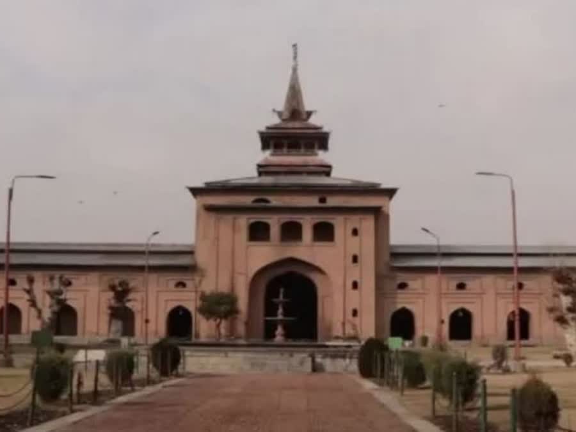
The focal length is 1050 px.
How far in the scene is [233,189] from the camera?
67029mm

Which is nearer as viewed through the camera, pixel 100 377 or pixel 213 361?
pixel 100 377

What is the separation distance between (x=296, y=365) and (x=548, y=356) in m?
17.3

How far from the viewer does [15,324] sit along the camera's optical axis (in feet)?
223

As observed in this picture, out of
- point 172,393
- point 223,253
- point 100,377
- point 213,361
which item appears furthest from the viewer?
point 223,253

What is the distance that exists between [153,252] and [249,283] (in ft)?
26.9

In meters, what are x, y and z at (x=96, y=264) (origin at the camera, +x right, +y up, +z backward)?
(-12.27, -3.11, -67.24)

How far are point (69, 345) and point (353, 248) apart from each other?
18.6 metres

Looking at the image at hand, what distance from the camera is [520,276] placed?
221ft

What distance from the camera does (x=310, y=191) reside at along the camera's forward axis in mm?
66957

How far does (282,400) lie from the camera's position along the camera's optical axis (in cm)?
2492

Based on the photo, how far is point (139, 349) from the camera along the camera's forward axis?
1771 inches

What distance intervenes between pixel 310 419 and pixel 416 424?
77.3 inches

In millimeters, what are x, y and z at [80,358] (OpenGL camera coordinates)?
(-8025, -5515, -40602)

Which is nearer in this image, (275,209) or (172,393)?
(172,393)

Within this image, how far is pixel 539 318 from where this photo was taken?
66364 mm

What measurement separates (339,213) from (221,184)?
7.80 m

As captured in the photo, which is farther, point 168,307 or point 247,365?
point 168,307

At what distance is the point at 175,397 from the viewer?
26751mm

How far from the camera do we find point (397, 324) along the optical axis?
6858 centimetres

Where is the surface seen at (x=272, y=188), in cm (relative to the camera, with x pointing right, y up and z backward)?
(-95, 174, -6674)

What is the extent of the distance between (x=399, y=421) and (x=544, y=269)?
4866 cm

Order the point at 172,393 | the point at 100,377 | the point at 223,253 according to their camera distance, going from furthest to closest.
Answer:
the point at 223,253 > the point at 100,377 > the point at 172,393
